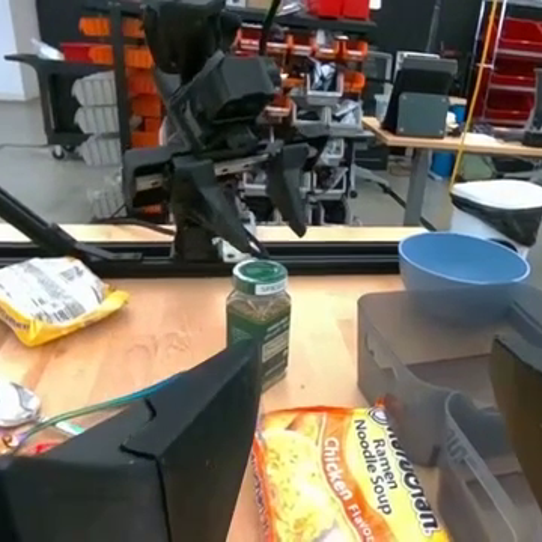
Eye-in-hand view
What 3D move, in the hand's own frame, puts the fingertips on the silver spoon at (5,404) (centimetres)?
Answer:
25.5 to the left; 16.4 down; 20.9 forward
What lateral correction lines the TCP up with the green-lidded spice jar (centimetres)?
Answer:
6.5 to the left
How far to go forward till I'm level with the green-lidded spice jar (centimetres)?
Answer:
25.5
